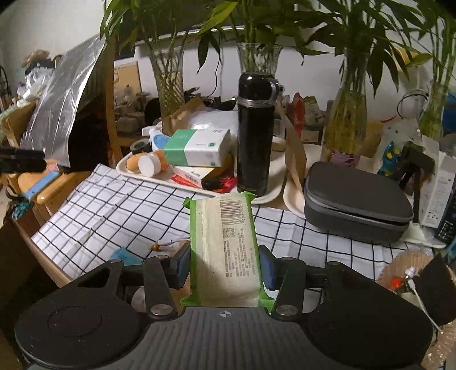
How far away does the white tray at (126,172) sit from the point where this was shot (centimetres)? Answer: 51.2
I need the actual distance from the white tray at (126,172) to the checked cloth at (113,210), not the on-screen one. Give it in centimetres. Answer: 13.1
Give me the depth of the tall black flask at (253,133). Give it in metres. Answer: 0.351
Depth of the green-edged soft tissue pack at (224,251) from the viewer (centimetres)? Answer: 12.9
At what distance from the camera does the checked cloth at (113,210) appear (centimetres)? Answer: 42.1
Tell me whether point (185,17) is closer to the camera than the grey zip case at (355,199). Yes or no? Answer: No
